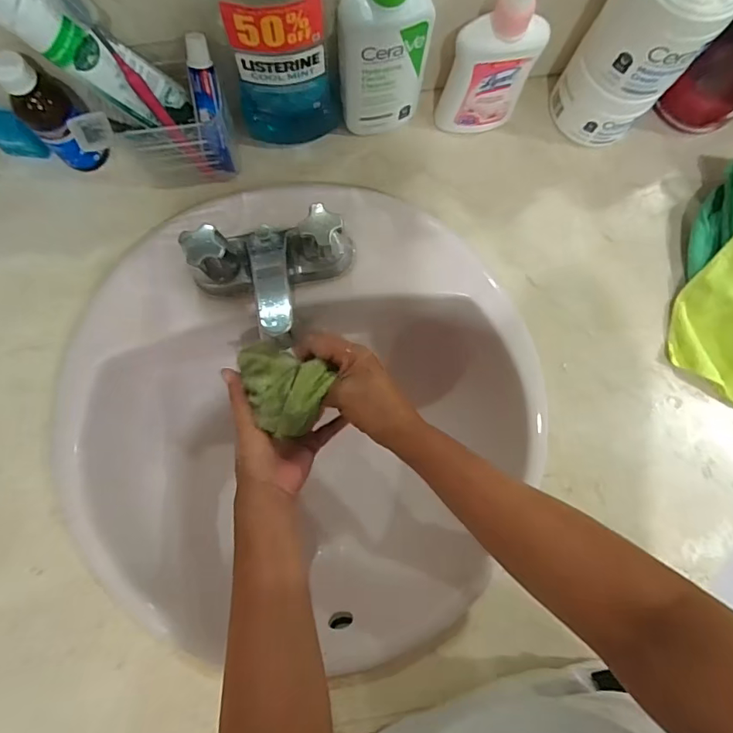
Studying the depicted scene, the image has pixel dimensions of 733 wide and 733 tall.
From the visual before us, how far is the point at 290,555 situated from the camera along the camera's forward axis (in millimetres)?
398

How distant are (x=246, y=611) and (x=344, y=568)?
16.7 cm

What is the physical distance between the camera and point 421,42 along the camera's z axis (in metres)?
0.406

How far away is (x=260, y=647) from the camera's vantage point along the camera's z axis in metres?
0.351

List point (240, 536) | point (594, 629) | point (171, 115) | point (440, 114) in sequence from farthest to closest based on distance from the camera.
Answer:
point (440, 114) > point (171, 115) > point (240, 536) > point (594, 629)

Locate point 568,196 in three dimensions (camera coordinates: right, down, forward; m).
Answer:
(0.215, -0.181, 0.508)

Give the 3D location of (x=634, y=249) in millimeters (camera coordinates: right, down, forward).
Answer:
(286, -125, 509)

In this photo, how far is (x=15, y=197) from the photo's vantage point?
501 mm

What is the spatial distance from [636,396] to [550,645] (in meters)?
0.253

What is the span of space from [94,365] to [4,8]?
0.273 metres

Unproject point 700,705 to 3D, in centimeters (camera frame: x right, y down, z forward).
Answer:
(16.9, 17.1, 24.1)

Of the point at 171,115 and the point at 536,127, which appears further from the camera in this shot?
the point at 536,127

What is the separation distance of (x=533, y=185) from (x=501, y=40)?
146mm

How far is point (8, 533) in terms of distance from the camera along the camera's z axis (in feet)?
1.531

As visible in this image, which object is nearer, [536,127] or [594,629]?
[594,629]

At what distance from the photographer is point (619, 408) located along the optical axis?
0.478 metres

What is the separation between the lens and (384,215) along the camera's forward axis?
1.555 feet

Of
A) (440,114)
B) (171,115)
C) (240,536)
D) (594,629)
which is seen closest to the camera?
(594,629)

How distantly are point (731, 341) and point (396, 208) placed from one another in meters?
0.356

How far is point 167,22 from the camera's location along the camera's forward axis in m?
0.401

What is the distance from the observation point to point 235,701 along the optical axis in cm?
33.0

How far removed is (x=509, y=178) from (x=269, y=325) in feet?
1.018

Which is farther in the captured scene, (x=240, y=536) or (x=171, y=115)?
(x=171, y=115)
